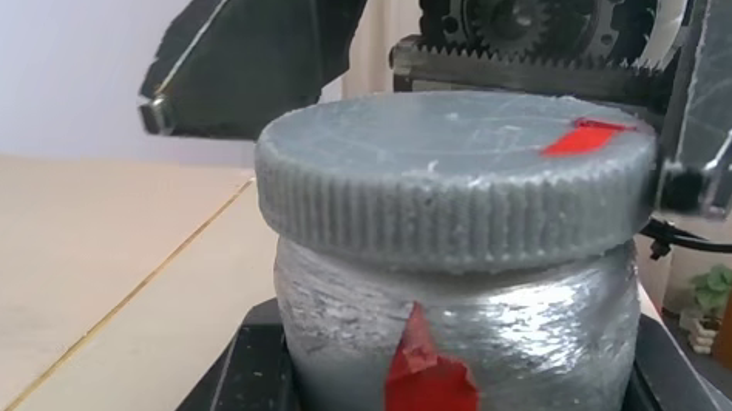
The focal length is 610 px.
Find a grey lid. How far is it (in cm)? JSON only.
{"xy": [433, 180], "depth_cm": 5.5}
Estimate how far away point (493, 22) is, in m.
0.124
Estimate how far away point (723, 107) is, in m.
0.062
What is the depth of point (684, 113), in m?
0.062
